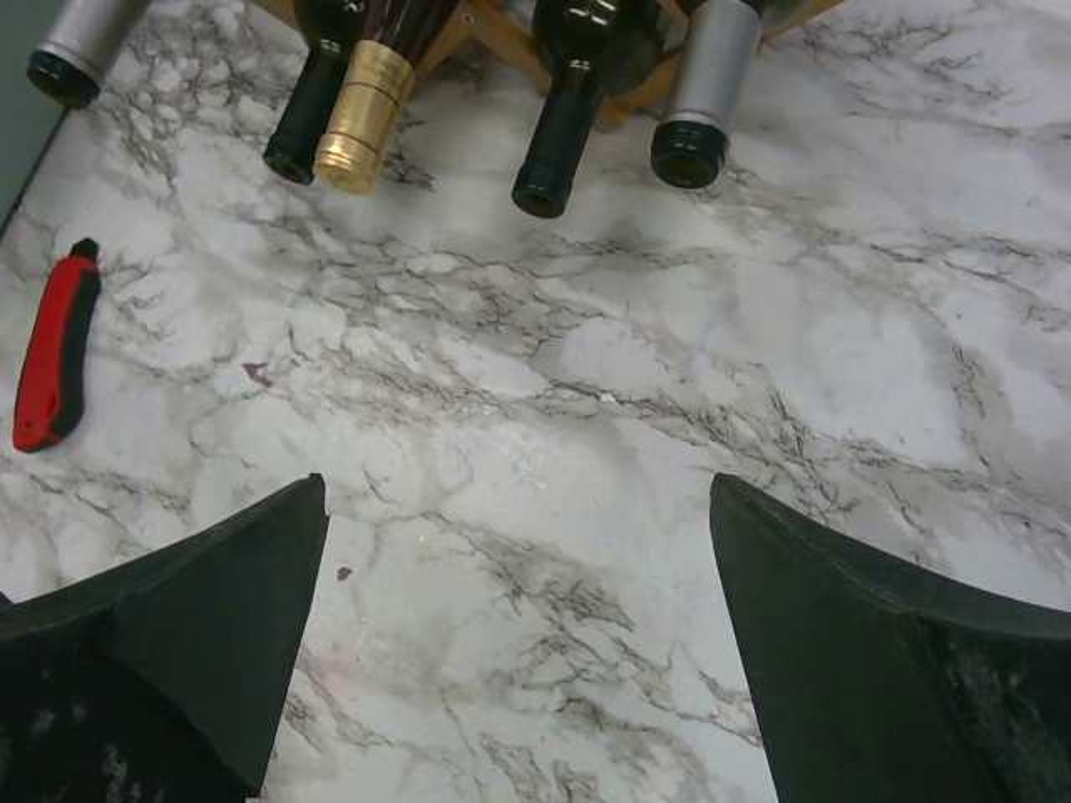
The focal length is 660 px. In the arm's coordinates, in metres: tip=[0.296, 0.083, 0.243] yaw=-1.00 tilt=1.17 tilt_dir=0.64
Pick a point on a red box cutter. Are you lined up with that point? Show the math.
Red box cutter: at (51, 402)
Where the gripper would land if it went straight down: (595, 561)
Gap right in the picture ≈ -0.356 m
Gap up in the picture ≈ 0.106 m
Picture right, in the arm's axes = (cos(yaw), sin(yaw)) = (cos(-1.00), sin(-1.00)) = (0.540, -0.841)
Picture up, in the arm's axes = (-sin(yaw), cos(yaw)) = (0.841, 0.540)
Move = gap right × picture right + gap up × picture up = -0.356 × (0.540, -0.841) + 0.106 × (0.841, 0.540) = (-0.103, 0.357) m
New position = tip + move = (0.296, 0.083) + (-0.103, 0.357) = (0.193, 0.440) m
Distance to move = √((-0.103)² + 0.357²) = 0.372 m
Lined up (within 0.02 m)? 0.372 ≥ 0.02, so no
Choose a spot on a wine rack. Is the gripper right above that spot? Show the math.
Wine rack: at (474, 25)
Where the gripper would land if it went straight down: (595, 561)
Gap right in the picture ≈ -0.053 m
Gap up in the picture ≈ 0.297 m
Picture right, in the arm's axes = (cos(yaw), sin(yaw)) = (cos(-1.00), sin(-1.00)) = (0.540, -0.841)
Picture up, in the arm's axes = (-sin(yaw), cos(yaw)) = (0.841, 0.540)
Move = gap right × picture right + gap up × picture up = -0.053 × (0.540, -0.841) + 0.297 × (0.841, 0.540) = (0.221, 0.205) m
New position = tip + move = (0.296, 0.083) + (0.221, 0.205) = (0.517, 0.288) m
Distance to move = √(0.221² + 0.205²) = 0.301 m
Lined up (within 0.02 m)? 0.301 ≥ 0.02, so no
